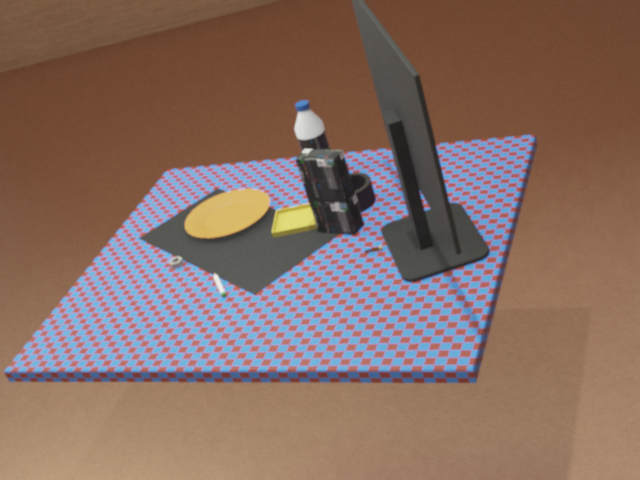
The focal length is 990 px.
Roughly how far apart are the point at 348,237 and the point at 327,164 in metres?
0.168

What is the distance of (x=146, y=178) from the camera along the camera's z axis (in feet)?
13.207

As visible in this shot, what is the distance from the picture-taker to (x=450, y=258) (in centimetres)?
182.0

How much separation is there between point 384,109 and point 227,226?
0.453 m

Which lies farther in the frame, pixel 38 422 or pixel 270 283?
pixel 38 422

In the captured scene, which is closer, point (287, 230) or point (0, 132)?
point (287, 230)

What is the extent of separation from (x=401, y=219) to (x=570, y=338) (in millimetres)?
762

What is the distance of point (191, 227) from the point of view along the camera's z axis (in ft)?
7.173

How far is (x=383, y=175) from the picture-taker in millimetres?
2180

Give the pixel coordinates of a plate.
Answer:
[227,213]

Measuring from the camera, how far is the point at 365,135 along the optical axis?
381.1 cm

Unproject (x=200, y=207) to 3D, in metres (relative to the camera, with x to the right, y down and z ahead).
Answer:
(-0.273, -0.074, 2.254)

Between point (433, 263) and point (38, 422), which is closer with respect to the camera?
point (433, 263)

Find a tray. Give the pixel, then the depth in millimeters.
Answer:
[293, 220], 2110 millimeters

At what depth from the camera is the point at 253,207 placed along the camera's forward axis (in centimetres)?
220.5

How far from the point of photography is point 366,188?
80.99 inches

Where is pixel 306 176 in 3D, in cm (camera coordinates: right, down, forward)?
(-2.7, -12.6, 196.8)

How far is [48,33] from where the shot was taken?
224.98 inches

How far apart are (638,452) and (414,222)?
771 millimetres
